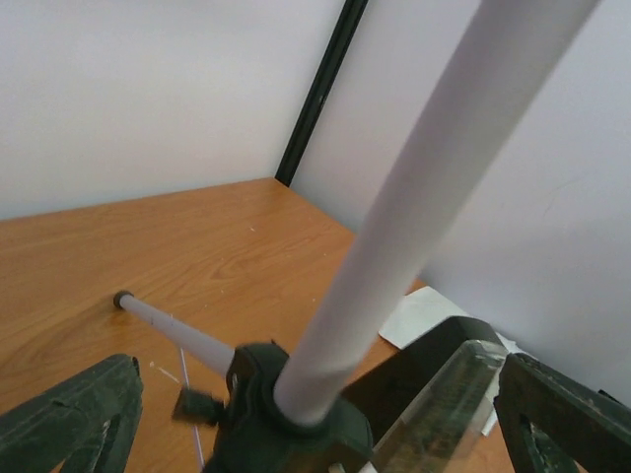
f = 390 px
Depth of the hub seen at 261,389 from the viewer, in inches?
5 inches or so.
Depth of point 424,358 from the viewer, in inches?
10 inches or so.
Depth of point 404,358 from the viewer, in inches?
11 inches or so.
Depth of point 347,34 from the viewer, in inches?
29 inches or so.
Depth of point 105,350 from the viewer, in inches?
14 inches or so.
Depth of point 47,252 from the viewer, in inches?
17 inches or so.
